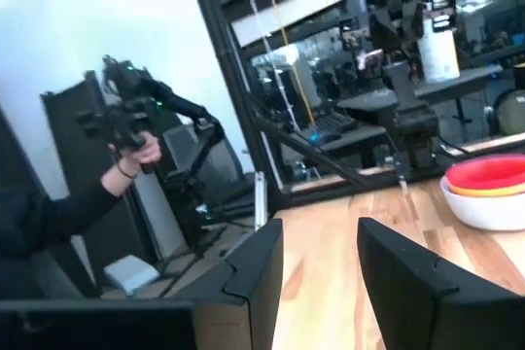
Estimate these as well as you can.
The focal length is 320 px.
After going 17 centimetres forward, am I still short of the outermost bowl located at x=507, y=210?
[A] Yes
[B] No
[A] Yes
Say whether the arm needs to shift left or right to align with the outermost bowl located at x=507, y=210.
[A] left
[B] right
[B] right
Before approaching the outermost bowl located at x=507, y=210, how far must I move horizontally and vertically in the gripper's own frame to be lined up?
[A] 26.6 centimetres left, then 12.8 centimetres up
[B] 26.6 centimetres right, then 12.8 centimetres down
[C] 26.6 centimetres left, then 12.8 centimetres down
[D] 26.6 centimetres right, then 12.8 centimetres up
[B] 26.6 centimetres right, then 12.8 centimetres down
